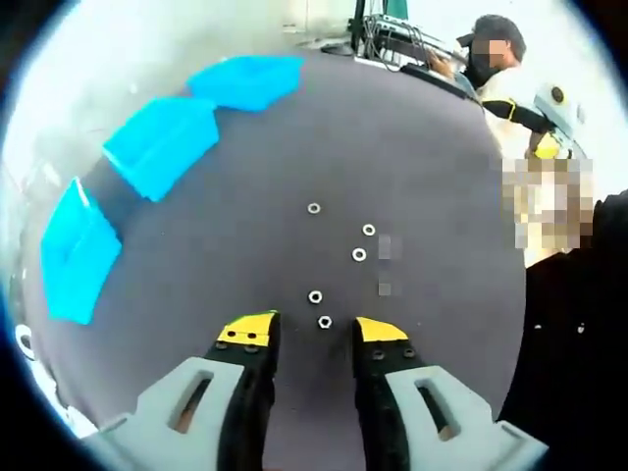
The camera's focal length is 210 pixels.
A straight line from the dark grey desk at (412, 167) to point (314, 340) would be 19.5 cm long.
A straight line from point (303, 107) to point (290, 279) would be 23.4 cm long.
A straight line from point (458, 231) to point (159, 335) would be 27.6 cm long.
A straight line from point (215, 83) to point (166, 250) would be 24.2 cm long.
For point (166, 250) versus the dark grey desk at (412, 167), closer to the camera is point (166, 250).
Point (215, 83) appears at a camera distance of 22.1 cm.
